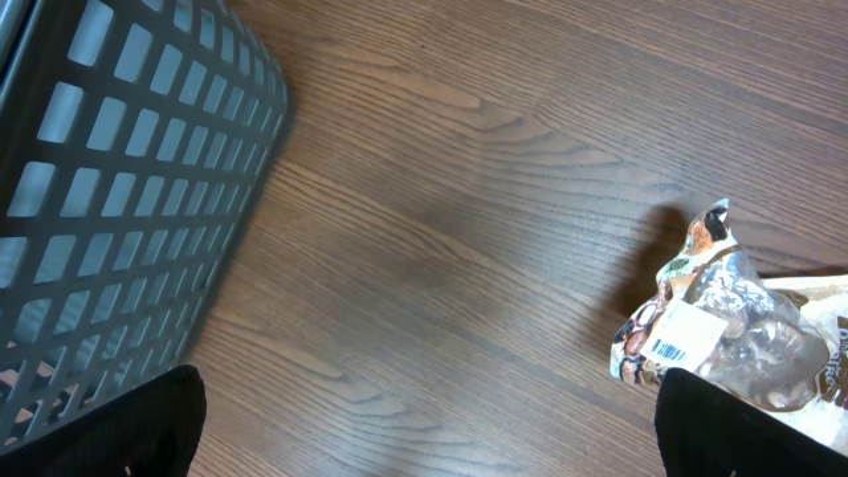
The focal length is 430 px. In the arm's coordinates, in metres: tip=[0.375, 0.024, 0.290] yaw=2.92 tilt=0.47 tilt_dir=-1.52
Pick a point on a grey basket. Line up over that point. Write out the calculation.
Grey basket: pixel (149, 105)
Where the gripper would land: (468, 275)
Gap right in the picture ≈ -0.172 m
Gap up in the picture ≈ 0.106 m
Picture right, in the arm's axes = (cos(yaw), sin(yaw)) = (cos(2.92), sin(2.92)) = (-0.976, 0.220)
Picture up, in the arm's axes = (-sin(yaw), cos(yaw)) = (-0.220, -0.976)
Move = gap right · picture right + gap up · picture up = -0.172 · (-0.976, 0.220) + 0.106 · (-0.220, -0.976) = (0.145, -0.141) m
Target = tip + move = (0.375, 0.024) + (0.145, -0.141) = (0.520, -0.117) m
Distance to move = √(0.145² + (-0.141)²) = 0.202 m
Lined up already (within 0.02 m)? 0.202 ≥ 0.02, so no
